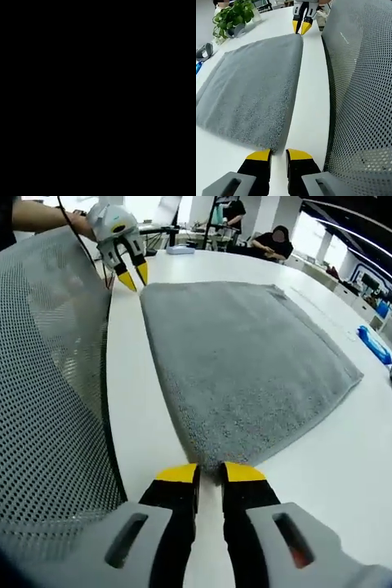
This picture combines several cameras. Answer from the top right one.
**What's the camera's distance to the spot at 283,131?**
0.140m

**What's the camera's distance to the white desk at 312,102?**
0.158m

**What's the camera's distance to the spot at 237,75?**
0.232m

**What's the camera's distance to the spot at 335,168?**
0.094m

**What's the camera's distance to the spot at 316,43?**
0.259m

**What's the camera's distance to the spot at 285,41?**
0.288m

